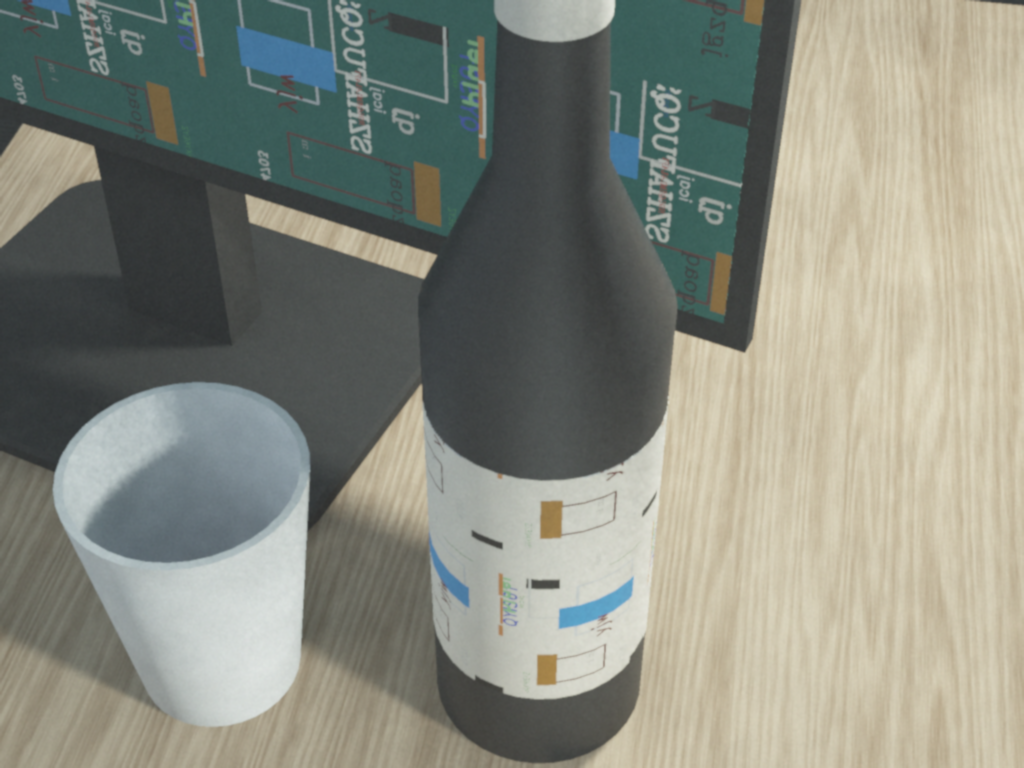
<question>Quick one: the bottle at column 545, row 407 or the surface at column 704, row 326, which is farther out from the camera?</question>
<answer>The surface at column 704, row 326, I'd say.</answer>
<question>depth from camera for the cup at column 191, row 506</question>
<answer>23.4 inches, roughly.</answer>
<question>Which one's nearer, the surface at column 599, row 730 or the surface at column 580, row 94?</question>
<answer>The nearer one is the surface at column 580, row 94.</answer>
<question>The surface at column 427, row 593 — depth?</question>
<answer>24.9 inches.</answer>
<question>Guess how far the surface at column 162, row 609 is from the lens.</question>
<answer>I'd estimate 20.7 inches.</answer>
<question>Guess how far the surface at column 615, row 97 is from the lens.</question>
<answer>The surface at column 615, row 97 sits about 20.6 inches away.</answer>
